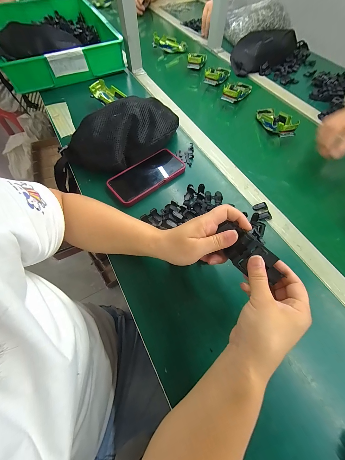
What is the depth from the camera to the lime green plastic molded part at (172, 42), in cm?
71.8
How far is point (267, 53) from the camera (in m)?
0.614
